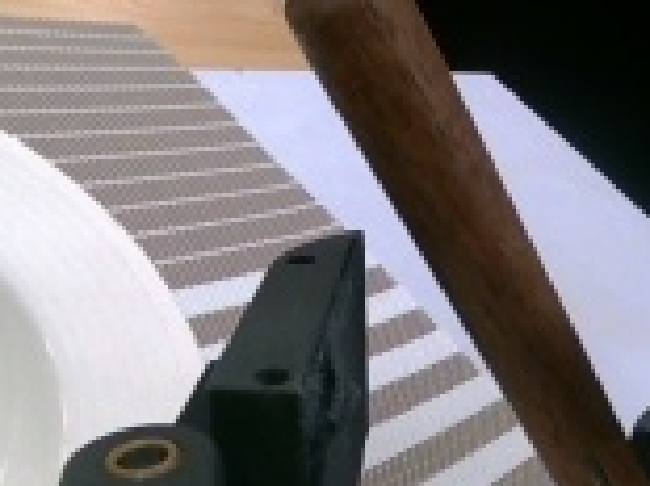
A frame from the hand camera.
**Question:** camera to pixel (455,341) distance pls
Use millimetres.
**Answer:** Roughly 324 millimeters

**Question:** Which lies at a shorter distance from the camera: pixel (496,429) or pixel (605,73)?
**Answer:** Pixel (496,429)

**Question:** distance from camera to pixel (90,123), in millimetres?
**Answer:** Roughly 334 millimeters

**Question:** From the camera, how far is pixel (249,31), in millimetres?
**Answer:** Roughly 490 millimeters

